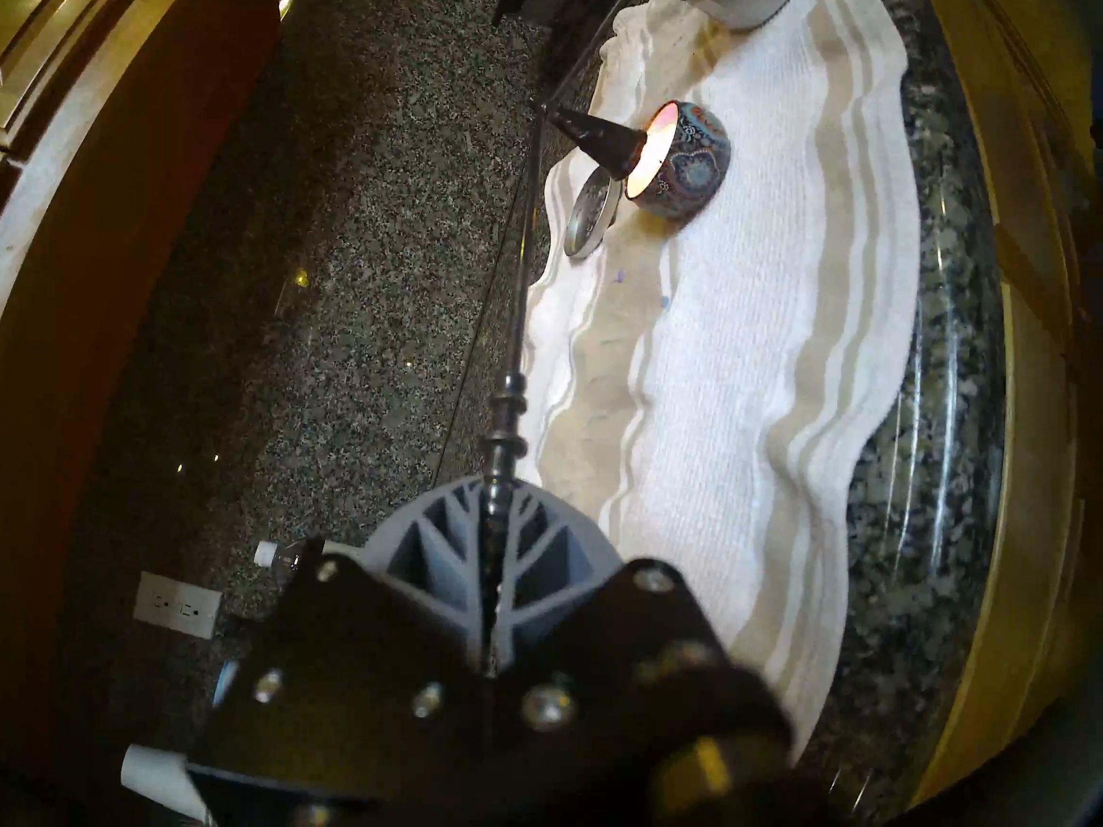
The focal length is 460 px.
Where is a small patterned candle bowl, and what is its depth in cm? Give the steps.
Position in the image: (676, 177)
Edges: (660, 215), (702, 108)
Span in the image = √((702 − 660)² + (215 − 108)²) = 115 px
Actual span ≈ 5.8 cm
Depth = focal length × actual span / span in the image = 460 × 5.8 / 115 = 23.2 cm
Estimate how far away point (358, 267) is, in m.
0.686
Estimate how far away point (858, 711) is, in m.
0.097
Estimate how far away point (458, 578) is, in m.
0.082
